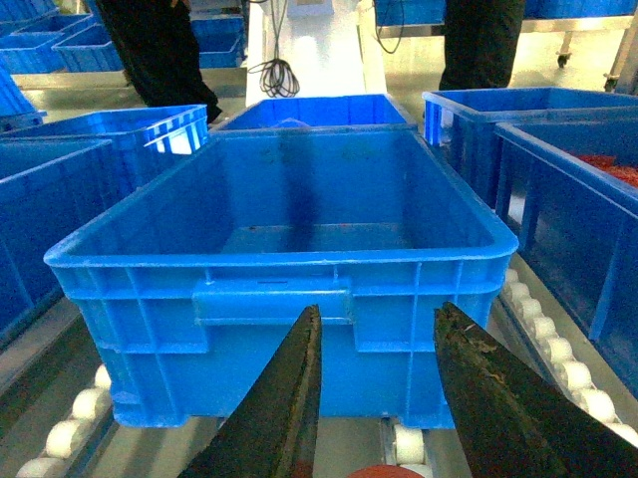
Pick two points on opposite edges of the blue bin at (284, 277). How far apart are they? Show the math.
Actual size ≈ 29.9 cm
Opposite edges: (58, 276), (503, 278)
Size in the image = √((503 − 58)² + (278 − 276)²) = 445 px
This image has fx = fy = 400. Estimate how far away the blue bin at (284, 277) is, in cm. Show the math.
Distance from the camera = focal length × actual size ÷ size in the image = 400 × 29.9 ÷ 445 = 26.9 cm
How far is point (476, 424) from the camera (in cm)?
7.3
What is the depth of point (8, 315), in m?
0.476
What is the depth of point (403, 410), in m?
0.308
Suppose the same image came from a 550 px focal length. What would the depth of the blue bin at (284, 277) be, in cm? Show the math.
Distance from the camera = focal length × actual size ÷ size in the image = 550 × 29.9 ÷ 445 = 37.0 cm
